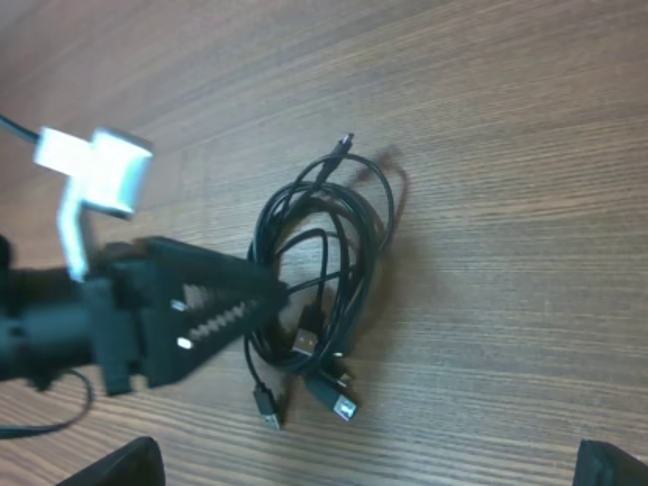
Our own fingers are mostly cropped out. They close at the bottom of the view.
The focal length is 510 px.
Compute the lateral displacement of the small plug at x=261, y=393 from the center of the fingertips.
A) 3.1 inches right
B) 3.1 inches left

B) 3.1 inches left

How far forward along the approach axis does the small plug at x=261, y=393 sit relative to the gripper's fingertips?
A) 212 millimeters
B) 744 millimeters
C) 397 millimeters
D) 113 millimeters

A) 212 millimeters

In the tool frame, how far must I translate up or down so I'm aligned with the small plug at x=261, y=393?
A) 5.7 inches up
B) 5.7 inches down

B) 5.7 inches down

